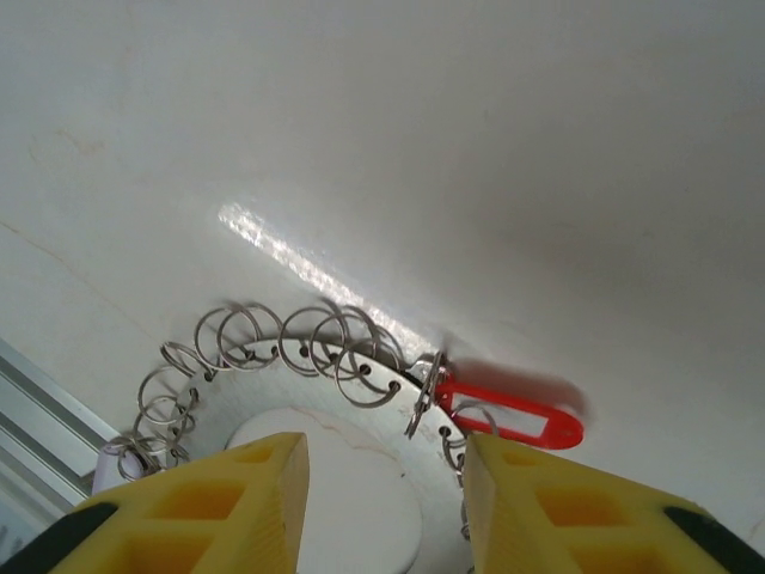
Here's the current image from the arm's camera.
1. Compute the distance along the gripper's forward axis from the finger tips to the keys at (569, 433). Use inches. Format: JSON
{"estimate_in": 1.7}
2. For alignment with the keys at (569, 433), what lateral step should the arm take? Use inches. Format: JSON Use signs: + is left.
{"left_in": -2.3}
